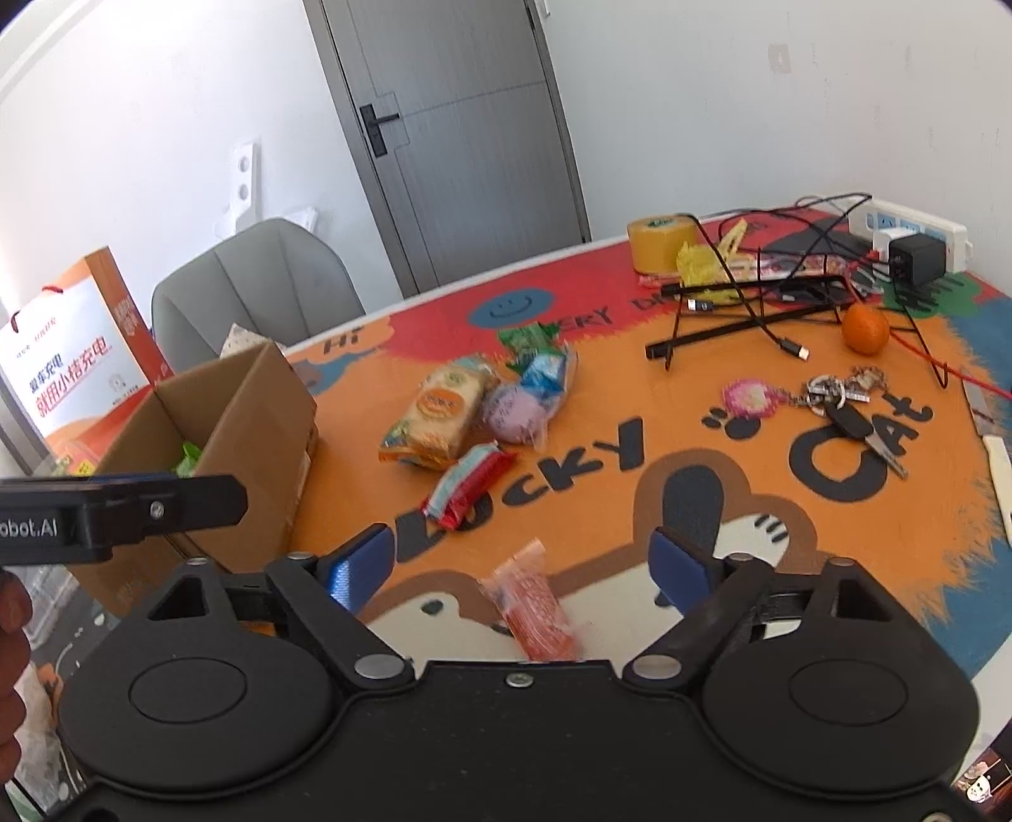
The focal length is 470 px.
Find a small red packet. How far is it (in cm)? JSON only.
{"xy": [535, 607], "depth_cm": 20.6}
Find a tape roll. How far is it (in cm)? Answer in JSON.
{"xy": [661, 244], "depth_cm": 46.7}
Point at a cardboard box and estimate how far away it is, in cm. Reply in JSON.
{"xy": [253, 405], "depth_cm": 28.6}
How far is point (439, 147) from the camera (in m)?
1.69
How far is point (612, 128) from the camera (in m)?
1.34
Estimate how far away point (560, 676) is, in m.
0.06
